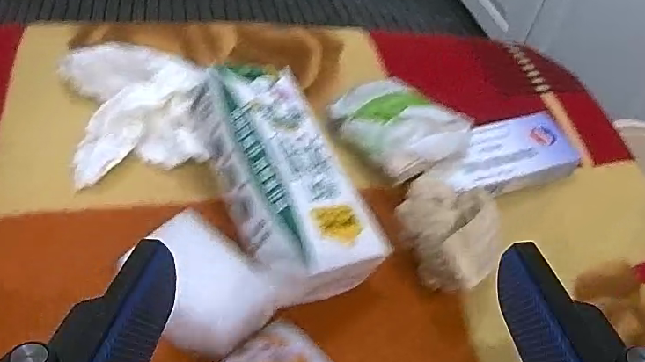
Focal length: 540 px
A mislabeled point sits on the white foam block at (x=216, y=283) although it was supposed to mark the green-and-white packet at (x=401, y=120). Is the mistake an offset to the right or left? Left.
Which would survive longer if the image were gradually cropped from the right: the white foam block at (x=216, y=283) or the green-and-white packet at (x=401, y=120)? The white foam block.
